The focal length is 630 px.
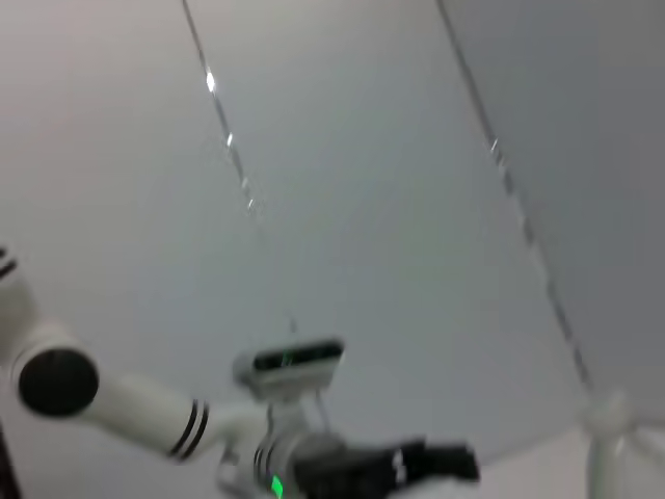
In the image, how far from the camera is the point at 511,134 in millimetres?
921

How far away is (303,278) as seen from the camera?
90.4cm

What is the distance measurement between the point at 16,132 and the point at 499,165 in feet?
2.249

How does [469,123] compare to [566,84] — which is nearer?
[566,84]

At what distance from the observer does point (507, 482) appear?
0.885 meters

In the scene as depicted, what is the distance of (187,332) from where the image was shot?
859 millimetres

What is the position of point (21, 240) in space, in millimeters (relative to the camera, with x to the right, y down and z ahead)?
(-420, -14, 839)

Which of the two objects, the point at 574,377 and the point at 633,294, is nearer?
the point at 633,294

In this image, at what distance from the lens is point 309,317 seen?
902 mm

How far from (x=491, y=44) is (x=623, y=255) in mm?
346

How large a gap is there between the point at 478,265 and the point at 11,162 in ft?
2.198

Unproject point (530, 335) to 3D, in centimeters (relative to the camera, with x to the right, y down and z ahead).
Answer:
(29.1, 12.8, 96.3)

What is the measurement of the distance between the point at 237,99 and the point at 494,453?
638 millimetres

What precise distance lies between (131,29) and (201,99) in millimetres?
134

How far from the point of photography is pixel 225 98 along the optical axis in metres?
0.897

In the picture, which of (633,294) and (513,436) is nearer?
(633,294)

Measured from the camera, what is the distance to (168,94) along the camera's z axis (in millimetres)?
872

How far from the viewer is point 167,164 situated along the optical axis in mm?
865

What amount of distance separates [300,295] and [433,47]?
0.429 metres

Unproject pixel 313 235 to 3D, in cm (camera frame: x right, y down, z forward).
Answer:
(-3.8, -2.3, 91.0)

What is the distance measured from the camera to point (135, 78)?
86.8 centimetres
